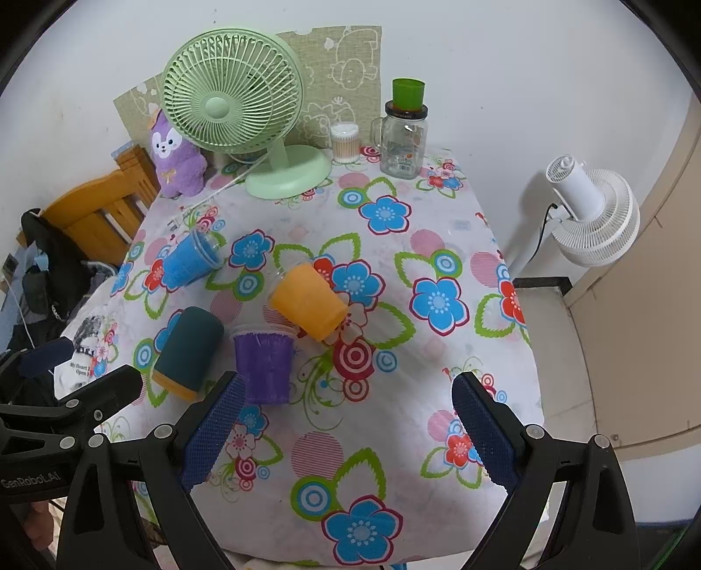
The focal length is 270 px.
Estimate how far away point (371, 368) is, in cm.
30.3
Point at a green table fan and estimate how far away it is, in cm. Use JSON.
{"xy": [232, 91], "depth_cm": 23.4}
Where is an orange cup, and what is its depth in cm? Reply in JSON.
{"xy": [305, 299], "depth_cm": 28.8}
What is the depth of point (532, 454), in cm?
5.6
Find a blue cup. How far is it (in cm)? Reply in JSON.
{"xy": [196, 258], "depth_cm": 32.9}
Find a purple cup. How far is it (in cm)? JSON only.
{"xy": [263, 349], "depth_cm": 25.4}
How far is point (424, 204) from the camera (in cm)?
42.8
